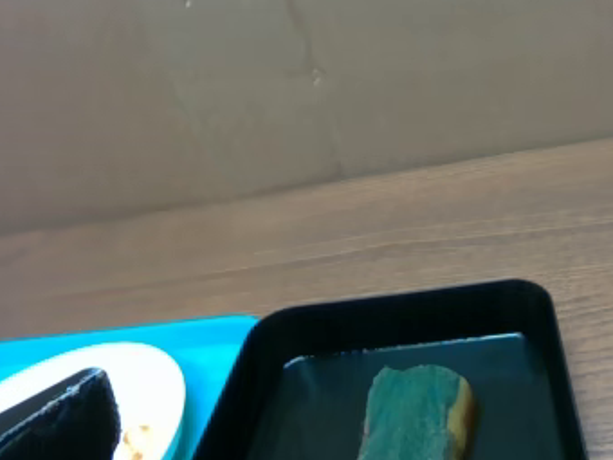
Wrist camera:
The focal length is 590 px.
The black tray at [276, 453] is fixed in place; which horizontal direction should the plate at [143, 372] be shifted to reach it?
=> right
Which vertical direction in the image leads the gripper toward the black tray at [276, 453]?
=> down
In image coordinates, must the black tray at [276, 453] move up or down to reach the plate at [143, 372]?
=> up
